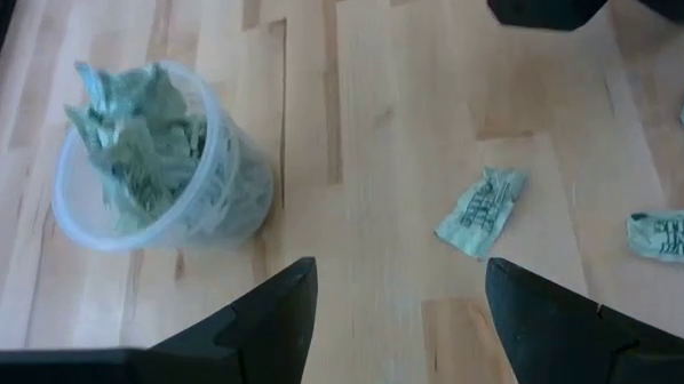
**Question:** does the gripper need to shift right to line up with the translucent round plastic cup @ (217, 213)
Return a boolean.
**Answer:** false

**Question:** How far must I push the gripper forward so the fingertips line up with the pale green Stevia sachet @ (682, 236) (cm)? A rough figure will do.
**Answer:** That'd be 7 centimeters.

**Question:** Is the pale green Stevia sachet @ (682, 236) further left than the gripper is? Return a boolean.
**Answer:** false

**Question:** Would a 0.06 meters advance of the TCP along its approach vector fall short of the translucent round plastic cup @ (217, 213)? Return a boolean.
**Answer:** true

